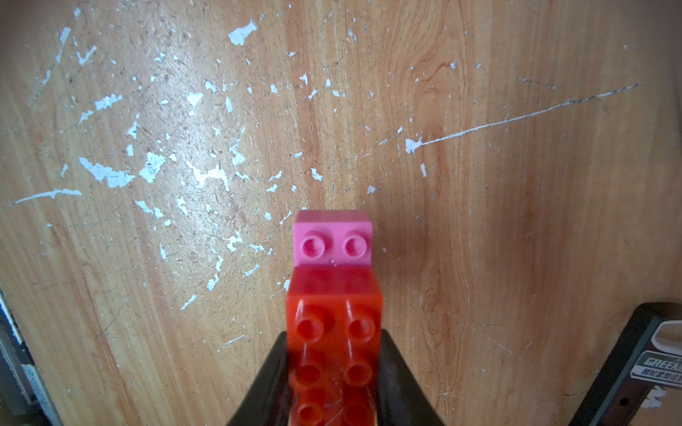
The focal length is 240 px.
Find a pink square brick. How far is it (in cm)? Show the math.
Location: (332, 234)
Edges: (293, 238), (371, 238)
Apparent size = 371 − 293 = 78 px
Actual size ≈ 2.9 cm
Depth = focal length × actual size ÷ apparent size = 240 × 2.9 ÷ 78 = 8.9 cm
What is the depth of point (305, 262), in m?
0.090
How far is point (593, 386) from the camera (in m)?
0.243
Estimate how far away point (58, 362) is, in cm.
21.3
